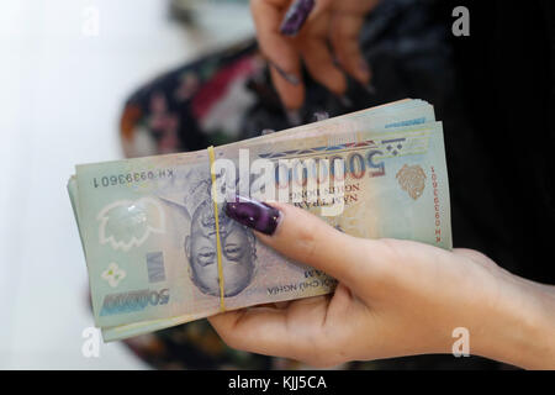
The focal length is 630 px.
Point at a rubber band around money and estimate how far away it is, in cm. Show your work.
Position in the image: (217, 228)
Edge pixels: (211, 146), (222, 311)
Apparent size = √((222 − 211)² + (311 − 146)²) = 165 px
Actual size ≈ 6.7 cm
Depth = focal length × actual size ÷ apparent size = 630 × 6.7 ÷ 165 = 25.6 cm
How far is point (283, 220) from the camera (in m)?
0.228
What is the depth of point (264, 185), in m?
0.249
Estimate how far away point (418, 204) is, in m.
0.259
